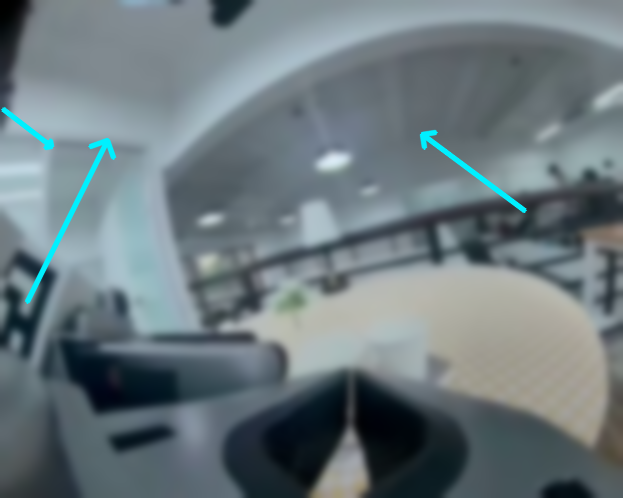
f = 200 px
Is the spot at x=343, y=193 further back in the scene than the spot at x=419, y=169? yes
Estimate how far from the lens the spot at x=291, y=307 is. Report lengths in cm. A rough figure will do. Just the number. 71
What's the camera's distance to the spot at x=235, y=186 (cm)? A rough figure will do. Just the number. 510
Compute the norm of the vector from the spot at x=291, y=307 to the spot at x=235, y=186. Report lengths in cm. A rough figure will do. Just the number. 512
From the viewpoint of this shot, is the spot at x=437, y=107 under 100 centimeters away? no
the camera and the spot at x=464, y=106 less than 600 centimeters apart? yes
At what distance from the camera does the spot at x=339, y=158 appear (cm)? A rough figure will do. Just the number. 264
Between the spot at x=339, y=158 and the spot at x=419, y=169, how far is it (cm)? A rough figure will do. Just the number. 326
